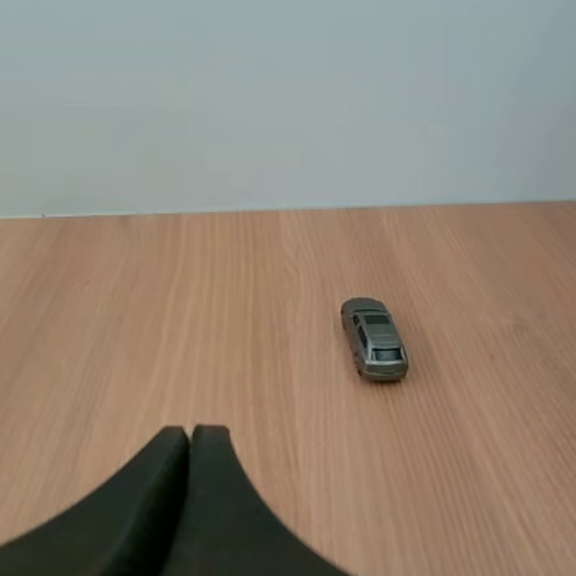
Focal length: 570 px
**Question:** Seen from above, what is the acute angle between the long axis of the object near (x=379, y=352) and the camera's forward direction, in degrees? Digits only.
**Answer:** 10

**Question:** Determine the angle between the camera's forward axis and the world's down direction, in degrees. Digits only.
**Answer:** 55

